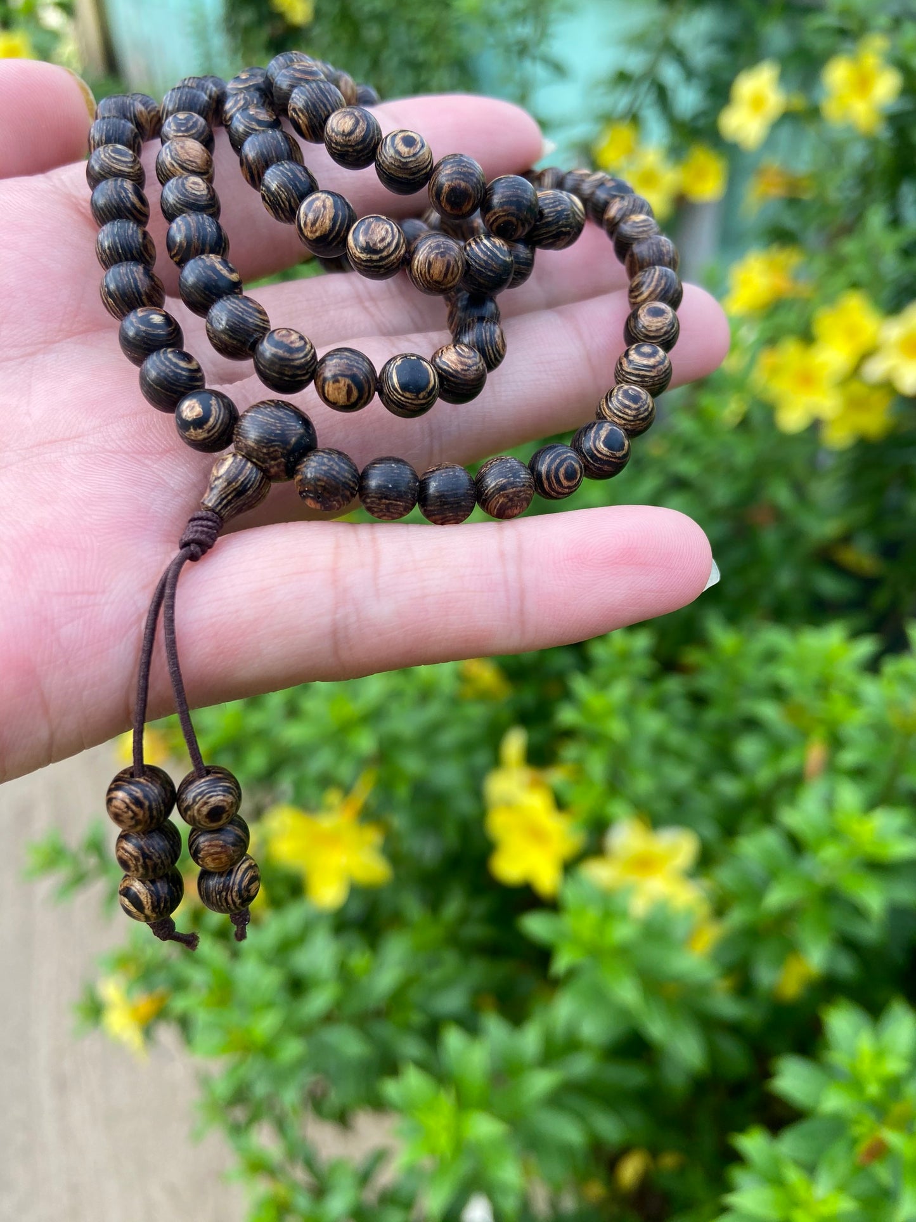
Q: What distance separates the mala bead necklace seen at <288, 363> from the dark wooden bead seen at <275, 437>?
A: 0.011 m.
Q: Report the depth value at the dark wooden bead seen at <275, 437>.
1: 0.708 m
2: 0.152 m
3: 0.328 m
4: 0.070 m
A: 2
Q: depth of the mala bead necklace
1: 0.156 m
2: 0.060 m
3: 0.097 m
4: 0.250 m
A: 1
